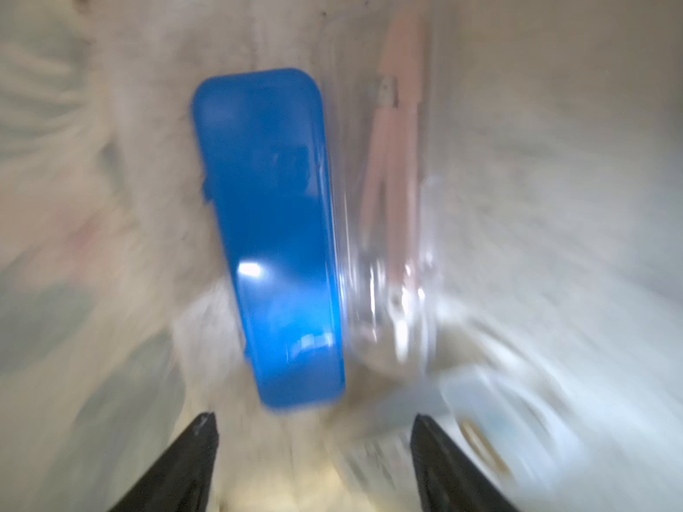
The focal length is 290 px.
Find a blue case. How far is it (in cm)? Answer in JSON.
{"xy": [256, 113], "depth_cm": 11.7}
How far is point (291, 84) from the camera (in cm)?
11.5
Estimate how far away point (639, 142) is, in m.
0.092
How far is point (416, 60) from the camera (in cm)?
11.3
